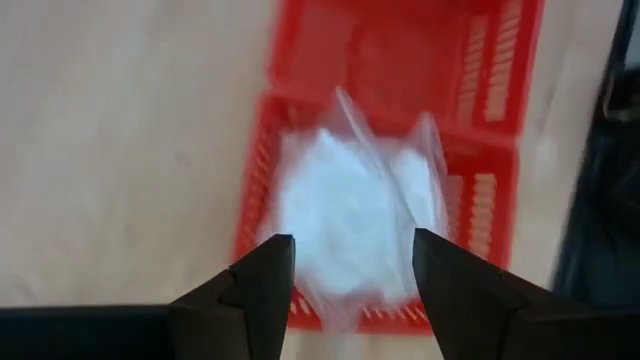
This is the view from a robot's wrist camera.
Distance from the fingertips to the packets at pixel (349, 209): 4.9 centimetres.
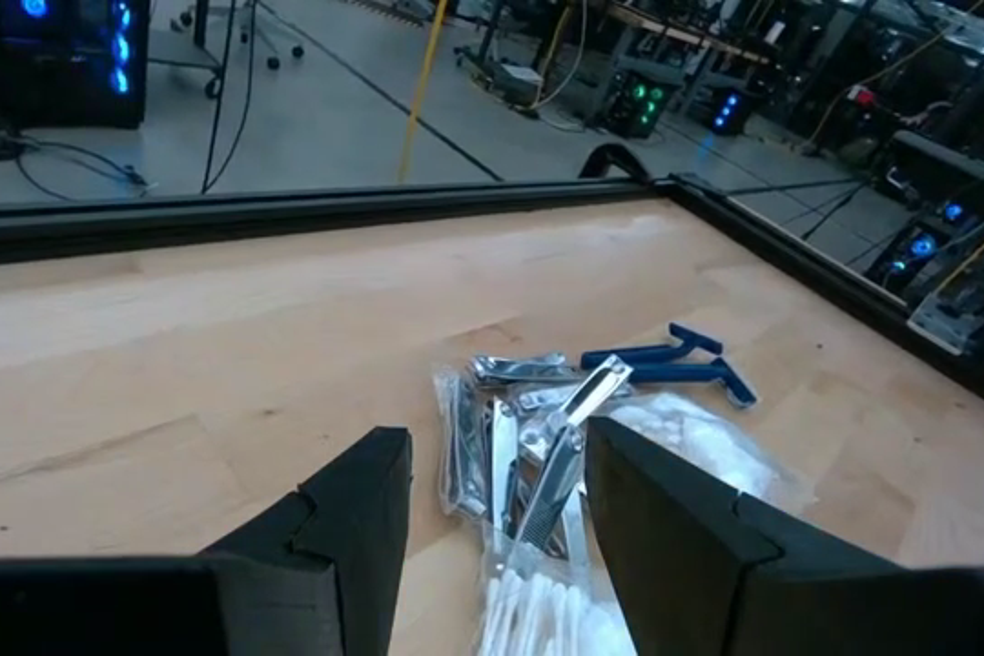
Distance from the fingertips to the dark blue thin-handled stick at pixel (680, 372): 29.5 centimetres.
